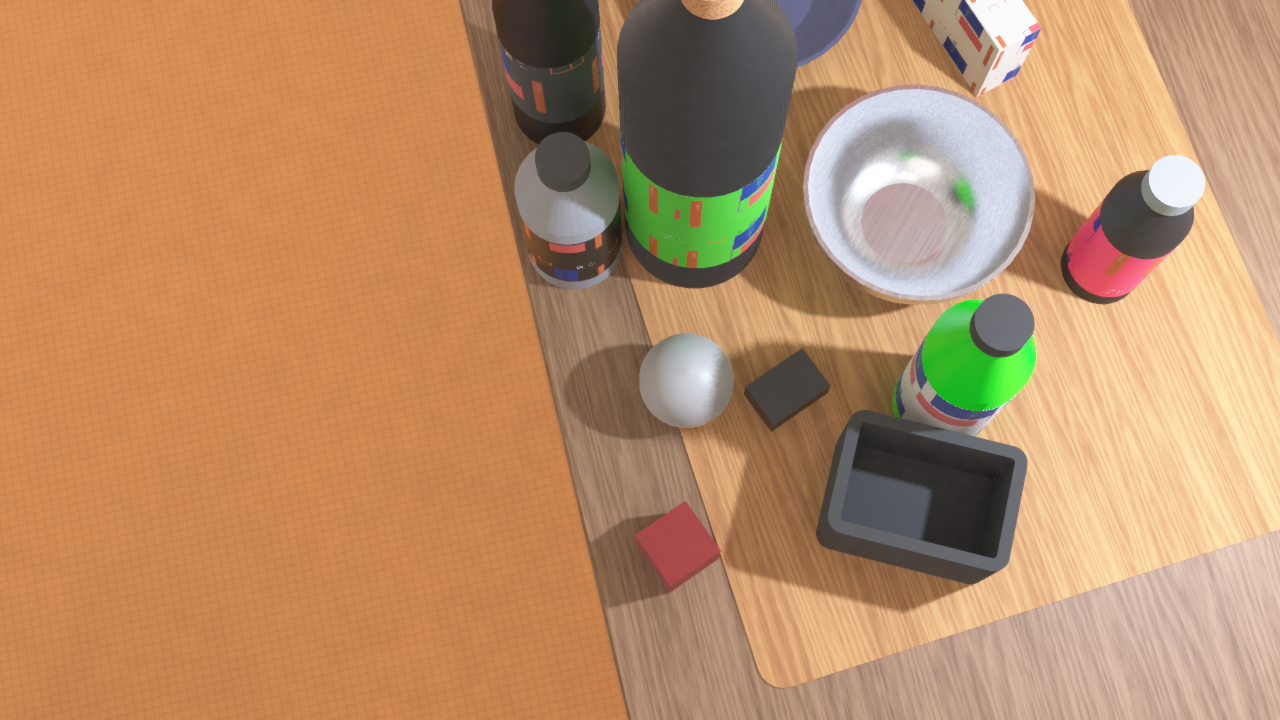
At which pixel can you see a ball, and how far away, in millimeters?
(686,380), 861 millimeters

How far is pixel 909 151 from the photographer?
0.944 metres

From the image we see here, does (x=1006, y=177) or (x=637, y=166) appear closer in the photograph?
(x=637, y=166)

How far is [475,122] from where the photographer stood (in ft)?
6.259

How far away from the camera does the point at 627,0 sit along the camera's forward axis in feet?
3.239

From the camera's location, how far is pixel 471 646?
1734 mm

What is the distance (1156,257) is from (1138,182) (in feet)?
0.165

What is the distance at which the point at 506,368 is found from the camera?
1821mm

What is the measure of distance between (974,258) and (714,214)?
0.200 m

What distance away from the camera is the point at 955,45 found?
95.7 centimetres

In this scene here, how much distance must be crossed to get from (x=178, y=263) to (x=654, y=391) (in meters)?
1.160

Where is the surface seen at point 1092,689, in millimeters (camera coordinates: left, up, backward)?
(-264, -192, -869)

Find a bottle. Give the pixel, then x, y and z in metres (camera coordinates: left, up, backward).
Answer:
(969,365), at (-0.171, -0.003, -0.771)

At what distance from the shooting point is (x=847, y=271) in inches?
34.41

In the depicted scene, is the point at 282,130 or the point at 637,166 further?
the point at 282,130

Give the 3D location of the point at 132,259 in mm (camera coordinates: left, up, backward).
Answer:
(635, 126, -1862)

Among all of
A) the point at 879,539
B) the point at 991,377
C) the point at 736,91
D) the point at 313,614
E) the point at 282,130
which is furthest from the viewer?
the point at 282,130

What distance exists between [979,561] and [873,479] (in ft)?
0.313

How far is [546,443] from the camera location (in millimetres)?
1796
